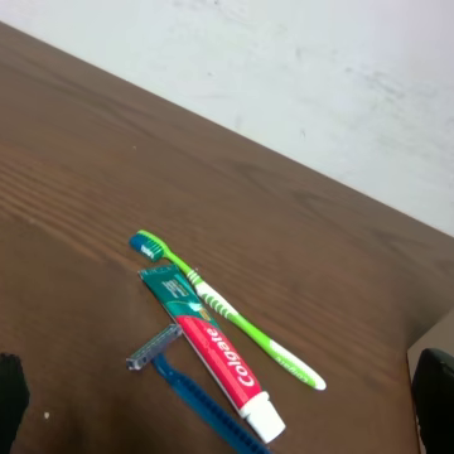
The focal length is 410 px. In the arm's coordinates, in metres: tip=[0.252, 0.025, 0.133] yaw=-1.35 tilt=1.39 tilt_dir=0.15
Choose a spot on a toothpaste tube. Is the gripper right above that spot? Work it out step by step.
Toothpaste tube: pixel (165, 281)
Where the gripper would land: below the image
Error right in the image ≈ 0.020 m
Error up in the image ≈ 0.165 m
Image right, in the arm's axes = (cos(yaw), sin(yaw)) = (cos(-1.35), sin(-1.35)) = (0.219, -0.976)
Image up, in the arm's axes = (-sin(yaw), cos(yaw)) = (0.976, 0.219)
Move = error right × image right + error up × image up = 0.020 × (0.219, -0.976) + 0.165 × (0.976, 0.219) = (0.165, 0.017) m
Goal = tip + move = (0.252, 0.025) + (0.165, 0.017) = (0.417, 0.042) m
Length of the move = √(0.165² + 0.017²) = 0.166 m
Lined up (within 0.02 m)? 0.166 ≥ 0.02, so no
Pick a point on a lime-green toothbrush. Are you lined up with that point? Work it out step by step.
Lime-green toothbrush: pixel (146, 241)
Where the gripper would land: below the image
Error right in the image ≈ 0.001 m
Error up in the image ≈ 0.207 m
Image right, in the arm's axes = (cos(yaw), sin(yaw)) = (cos(-1.35), sin(-1.35)) = (0.219, -0.976)
Image up, in the arm's axes = (-sin(yaw), cos(yaw)) = (0.976, 0.219)
Move = error right × image right + error up × image up = 0.001 × (0.219, -0.976) + 0.207 × (0.976, 0.219) = (0.202, 0.044) m
Goal = tip + move = (0.252, 0.025) + (0.202, 0.044) = (0.454, 0.069) m
Length of the move = √(0.202² + 0.044²) = 0.207 m
Lined up (within 0.02 m)? 0.207 ≥ 0.02, so no
